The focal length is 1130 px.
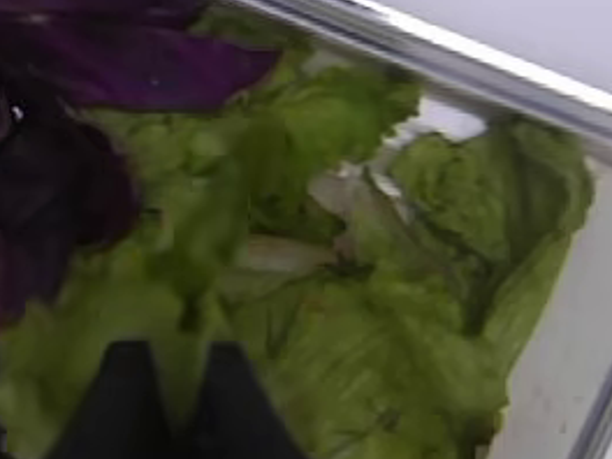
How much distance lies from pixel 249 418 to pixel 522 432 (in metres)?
0.151

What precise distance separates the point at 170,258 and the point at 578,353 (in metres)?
0.086

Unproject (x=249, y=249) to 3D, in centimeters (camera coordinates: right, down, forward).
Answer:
(-1.0, 0.4, 21.0)

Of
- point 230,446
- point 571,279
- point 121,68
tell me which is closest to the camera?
point 230,446

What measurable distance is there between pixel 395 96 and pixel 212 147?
36 mm

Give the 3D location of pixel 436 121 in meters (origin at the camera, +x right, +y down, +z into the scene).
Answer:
(0.026, -0.021, 0.225)

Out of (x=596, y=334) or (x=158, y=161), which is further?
(x=596, y=334)

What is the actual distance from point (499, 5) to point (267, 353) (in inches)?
3.20

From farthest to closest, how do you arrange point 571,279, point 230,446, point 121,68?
1. point 571,279
2. point 121,68
3. point 230,446

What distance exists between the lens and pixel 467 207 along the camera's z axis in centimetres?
22.3

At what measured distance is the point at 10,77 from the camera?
0.200 metres

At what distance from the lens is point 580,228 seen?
0.218 metres

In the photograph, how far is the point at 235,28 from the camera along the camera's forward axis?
215 mm

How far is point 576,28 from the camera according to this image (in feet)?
0.738

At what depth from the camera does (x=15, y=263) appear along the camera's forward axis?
0.706ft

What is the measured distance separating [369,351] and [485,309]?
0.024 metres

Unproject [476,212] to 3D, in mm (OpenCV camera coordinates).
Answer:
(32, -4, 223)

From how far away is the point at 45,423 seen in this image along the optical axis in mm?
221

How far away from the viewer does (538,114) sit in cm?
21.8

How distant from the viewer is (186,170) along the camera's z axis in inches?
8.43

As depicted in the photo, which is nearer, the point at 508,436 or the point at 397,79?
the point at 397,79

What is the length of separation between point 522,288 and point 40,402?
0.311 ft
